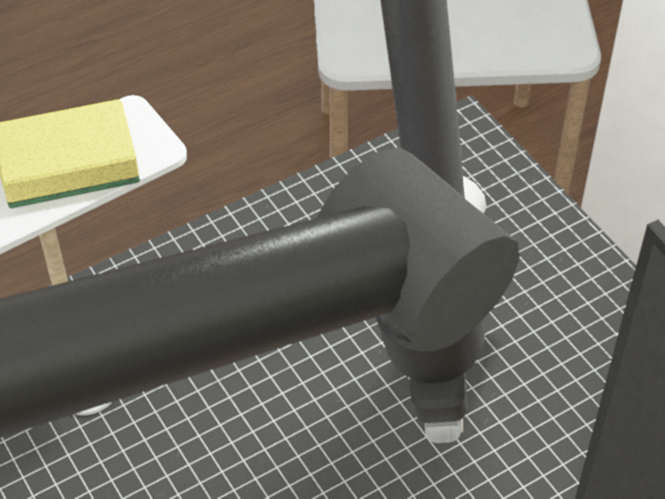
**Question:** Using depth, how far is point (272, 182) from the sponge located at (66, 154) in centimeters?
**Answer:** 161

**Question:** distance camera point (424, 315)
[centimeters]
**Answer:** 69

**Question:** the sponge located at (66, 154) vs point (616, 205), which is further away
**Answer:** point (616, 205)

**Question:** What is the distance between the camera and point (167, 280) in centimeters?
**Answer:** 61

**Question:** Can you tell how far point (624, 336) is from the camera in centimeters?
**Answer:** 86

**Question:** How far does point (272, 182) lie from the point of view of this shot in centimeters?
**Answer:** 260

